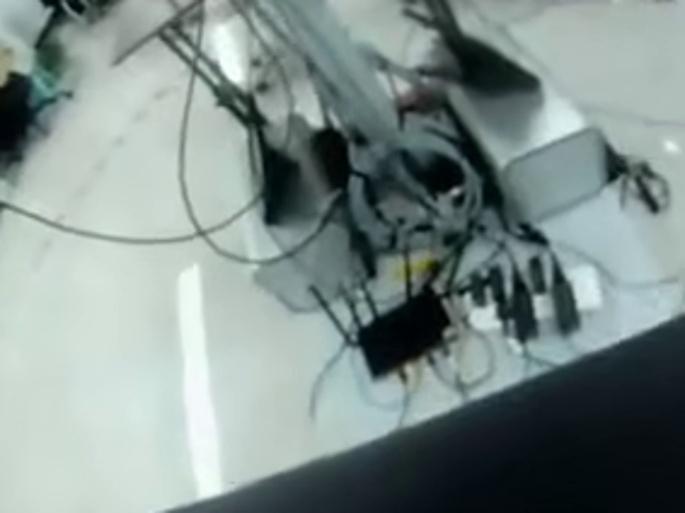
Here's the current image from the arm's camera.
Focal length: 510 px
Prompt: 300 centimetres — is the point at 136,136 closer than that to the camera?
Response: Yes.

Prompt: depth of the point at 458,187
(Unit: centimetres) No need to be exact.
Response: Around 111 centimetres.

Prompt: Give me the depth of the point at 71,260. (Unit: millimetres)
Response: About 2172 millimetres from the camera.

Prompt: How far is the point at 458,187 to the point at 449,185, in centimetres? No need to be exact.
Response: Around 2 centimetres, point to point.

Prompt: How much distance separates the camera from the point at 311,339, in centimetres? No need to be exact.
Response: The point at 311,339 sits about 132 centimetres away.

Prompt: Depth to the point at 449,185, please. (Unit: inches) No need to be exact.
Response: Estimated at 44 inches.

